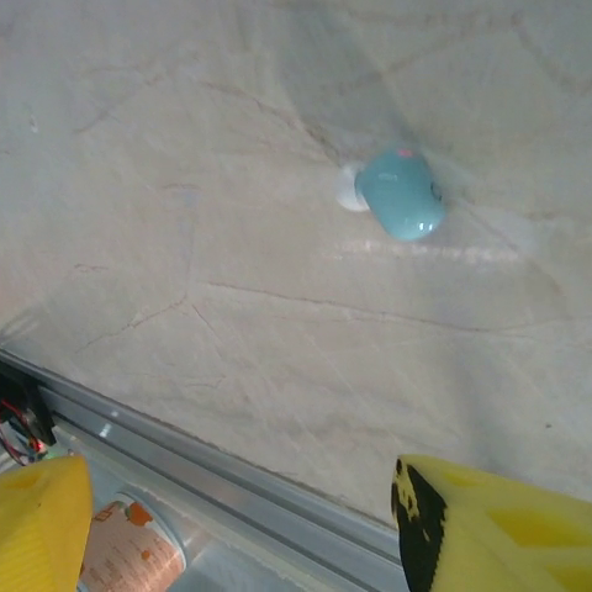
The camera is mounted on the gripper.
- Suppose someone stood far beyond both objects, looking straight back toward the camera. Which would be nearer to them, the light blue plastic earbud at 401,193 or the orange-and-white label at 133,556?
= the orange-and-white label
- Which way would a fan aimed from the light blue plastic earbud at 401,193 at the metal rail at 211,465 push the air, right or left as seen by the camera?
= left
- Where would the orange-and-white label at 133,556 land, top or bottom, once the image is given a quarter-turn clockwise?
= top
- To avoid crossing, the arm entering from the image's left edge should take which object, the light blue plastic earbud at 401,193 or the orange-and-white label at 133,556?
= the orange-and-white label
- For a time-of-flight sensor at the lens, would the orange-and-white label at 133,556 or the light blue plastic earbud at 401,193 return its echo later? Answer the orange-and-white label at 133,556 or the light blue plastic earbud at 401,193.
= the orange-and-white label
